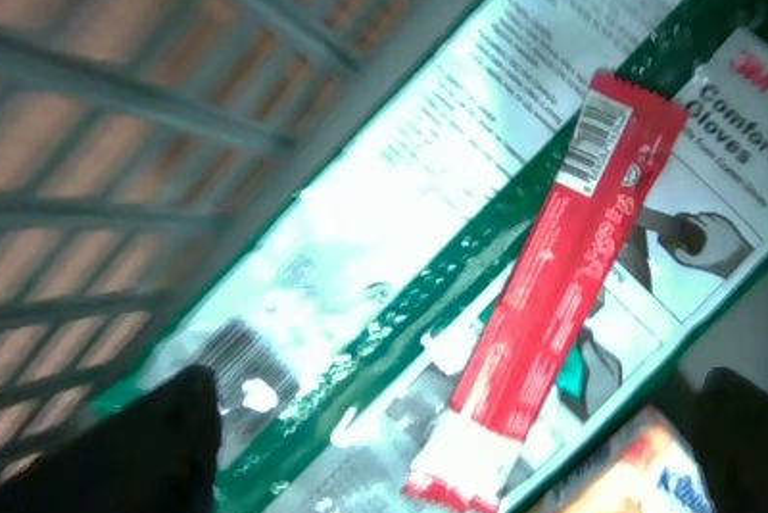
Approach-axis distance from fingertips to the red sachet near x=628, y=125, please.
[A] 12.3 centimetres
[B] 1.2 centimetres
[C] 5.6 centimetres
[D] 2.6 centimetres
A

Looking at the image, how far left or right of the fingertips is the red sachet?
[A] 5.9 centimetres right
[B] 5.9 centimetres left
A

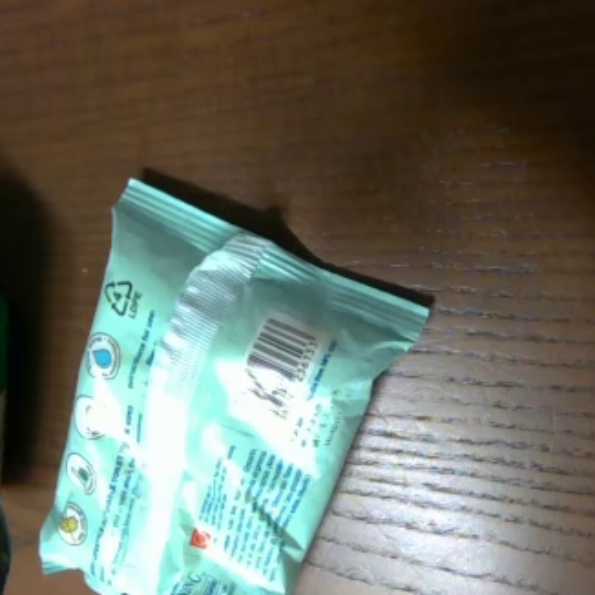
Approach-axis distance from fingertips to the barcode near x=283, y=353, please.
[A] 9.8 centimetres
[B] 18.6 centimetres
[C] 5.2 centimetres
C

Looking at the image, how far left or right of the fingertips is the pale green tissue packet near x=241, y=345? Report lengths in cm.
1.3 centimetres left

